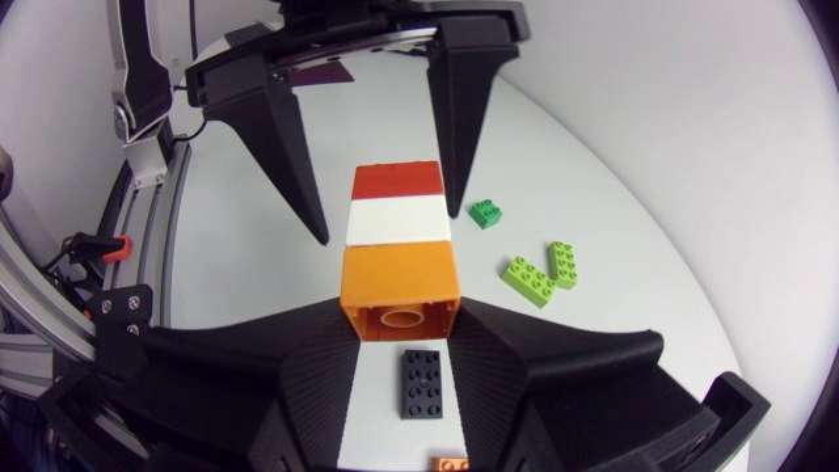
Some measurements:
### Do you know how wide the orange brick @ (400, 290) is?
3.0 cm

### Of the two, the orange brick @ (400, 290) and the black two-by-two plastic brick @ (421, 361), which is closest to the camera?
the orange brick

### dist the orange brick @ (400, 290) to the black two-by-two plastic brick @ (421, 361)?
19.4 cm

